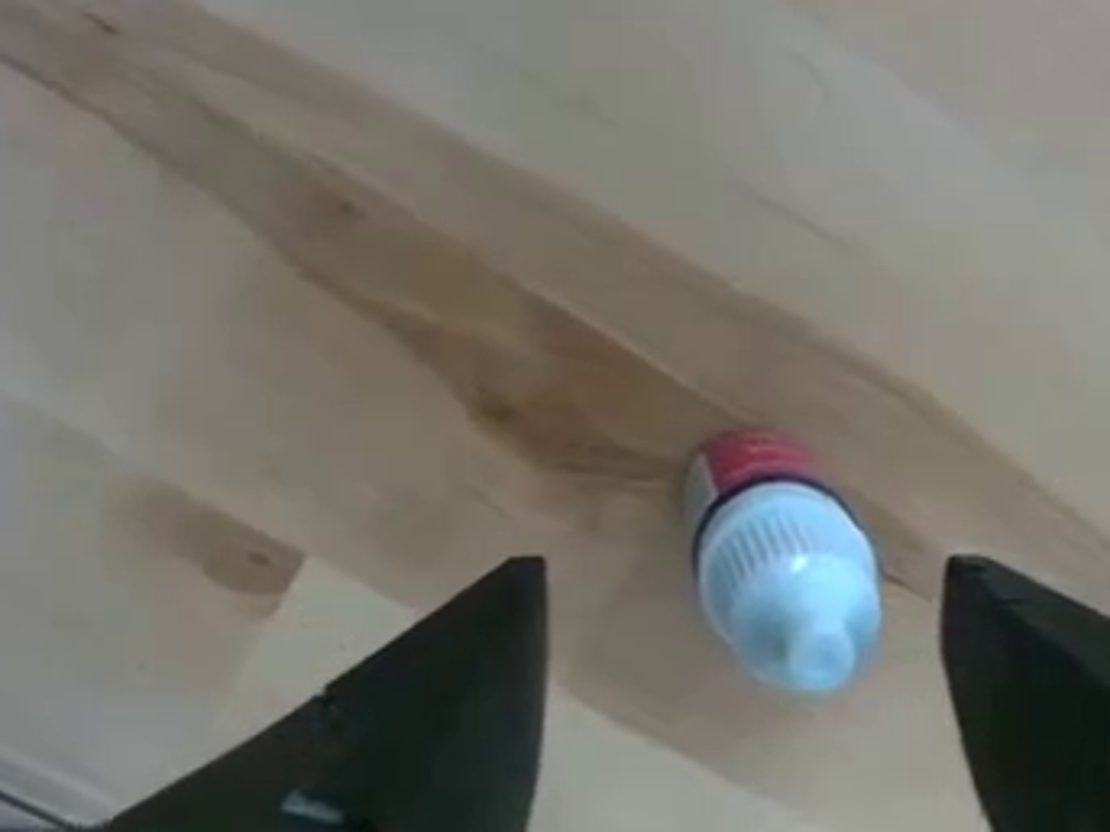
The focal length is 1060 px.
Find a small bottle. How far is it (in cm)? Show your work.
Position in the image: (784, 551)
Opposite edges: (706, 612), (845, 512)
Size in the image = √((845 - 706)² + (612 - 512)²) = 171 px
Actual size ≈ 1.7 cm
Depth = focal length · actual size / size in the image = 1060 · 1.7 / 171 = 10.5 cm
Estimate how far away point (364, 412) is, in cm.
13.0
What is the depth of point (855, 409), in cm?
13.5
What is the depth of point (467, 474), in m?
0.13
